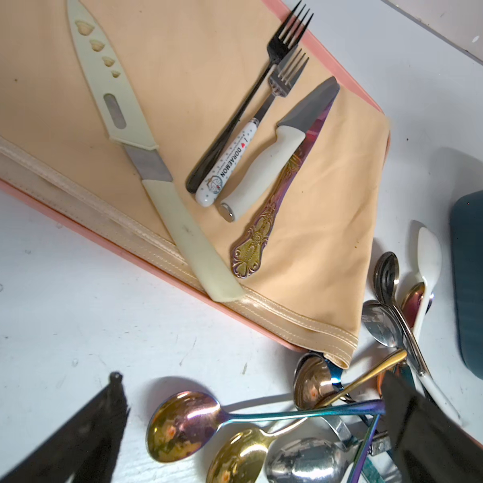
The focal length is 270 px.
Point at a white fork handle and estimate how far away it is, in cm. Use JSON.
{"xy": [217, 176], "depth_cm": 21.0}
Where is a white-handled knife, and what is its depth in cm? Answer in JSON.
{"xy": [129, 131], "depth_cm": 19.2}
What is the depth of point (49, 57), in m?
0.179
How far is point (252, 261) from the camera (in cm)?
22.2
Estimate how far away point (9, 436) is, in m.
0.152
